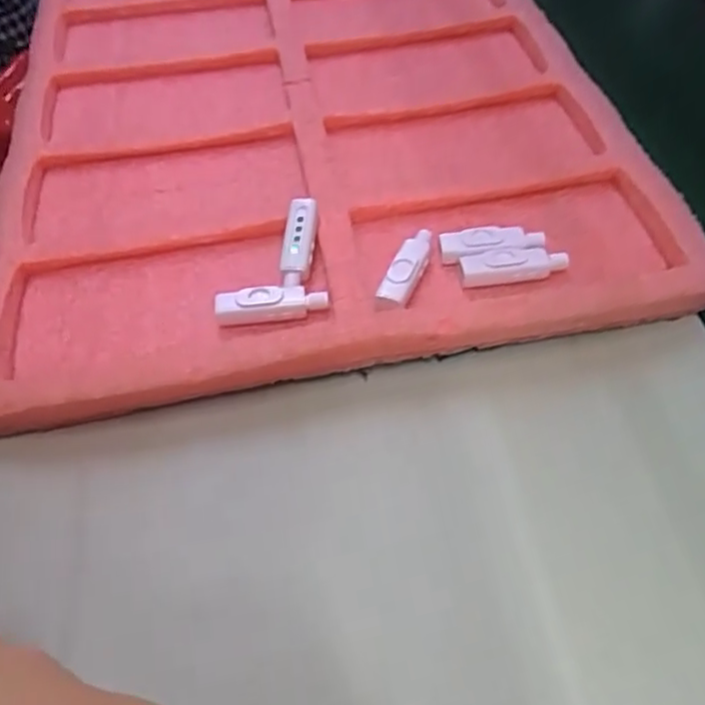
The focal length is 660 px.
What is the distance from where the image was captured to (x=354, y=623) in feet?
0.882

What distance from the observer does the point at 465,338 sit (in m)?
0.318

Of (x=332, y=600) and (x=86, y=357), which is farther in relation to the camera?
(x=86, y=357)

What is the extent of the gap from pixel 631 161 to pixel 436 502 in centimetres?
23.9

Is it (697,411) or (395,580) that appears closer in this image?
(395,580)

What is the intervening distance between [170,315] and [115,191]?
11.8 cm

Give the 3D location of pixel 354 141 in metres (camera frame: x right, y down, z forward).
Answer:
(0.002, -0.137, 0.428)

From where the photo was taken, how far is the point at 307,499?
0.294 meters

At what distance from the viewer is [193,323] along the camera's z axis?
1.100 feet

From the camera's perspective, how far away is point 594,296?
32.4 centimetres

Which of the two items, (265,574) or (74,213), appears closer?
(265,574)

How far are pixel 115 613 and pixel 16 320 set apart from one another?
0.555ft

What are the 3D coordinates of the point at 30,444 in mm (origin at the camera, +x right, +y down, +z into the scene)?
(-155, 45, 319)

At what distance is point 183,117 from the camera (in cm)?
47.1

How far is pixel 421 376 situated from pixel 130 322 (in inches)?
6.00

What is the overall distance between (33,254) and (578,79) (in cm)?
36.0

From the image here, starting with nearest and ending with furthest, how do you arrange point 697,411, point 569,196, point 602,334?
point 697,411, point 602,334, point 569,196

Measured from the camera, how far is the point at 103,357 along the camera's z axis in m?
0.320

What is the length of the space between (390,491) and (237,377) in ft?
0.288

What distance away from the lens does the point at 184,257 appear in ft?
1.209

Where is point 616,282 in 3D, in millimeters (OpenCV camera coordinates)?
(132, -35, 330)

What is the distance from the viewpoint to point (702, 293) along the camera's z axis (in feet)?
1.071

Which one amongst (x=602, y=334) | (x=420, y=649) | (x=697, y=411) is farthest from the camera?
(x=602, y=334)
